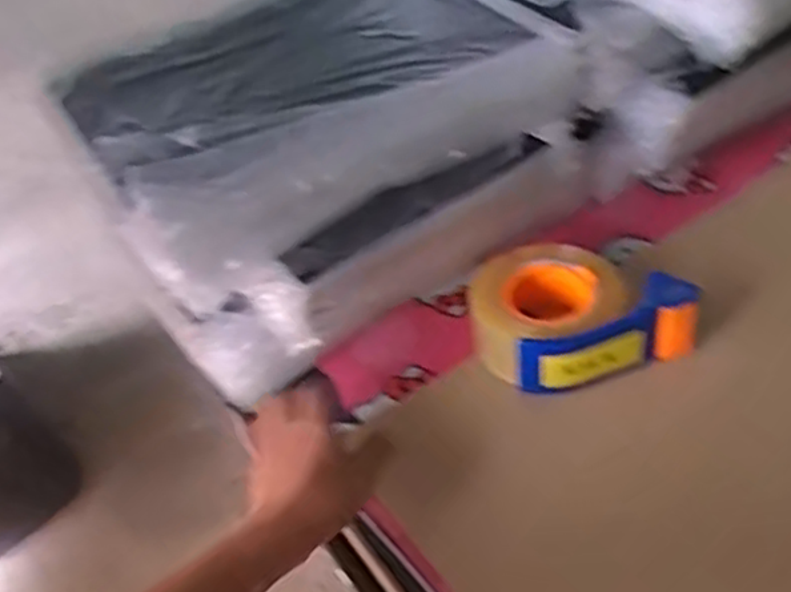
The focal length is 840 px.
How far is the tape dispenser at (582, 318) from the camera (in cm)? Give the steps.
Edge pixels: (472, 330), (700, 290)
Actual size ≈ 18.8 cm
Size in the image = √((700 - 472)² + (330 - 290)²) = 231 px
Distance = focal length × actual size / size in the image = 840 × 18.8 / 231 = 68.4 cm
